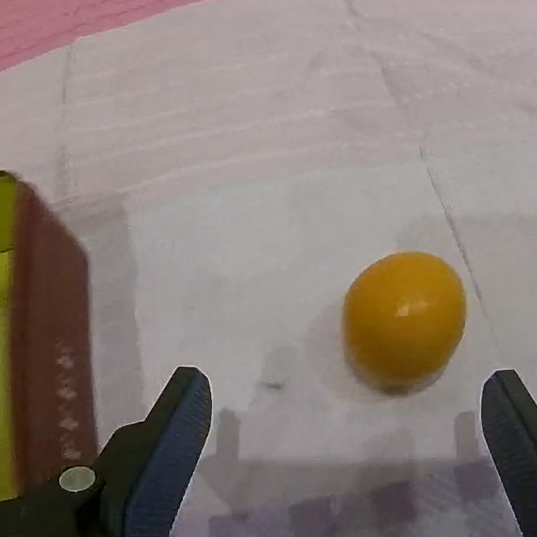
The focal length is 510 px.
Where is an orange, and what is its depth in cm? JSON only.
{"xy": [404, 311], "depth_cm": 13.6}
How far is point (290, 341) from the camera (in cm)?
16.4
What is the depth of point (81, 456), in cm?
13.3
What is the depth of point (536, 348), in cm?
16.1
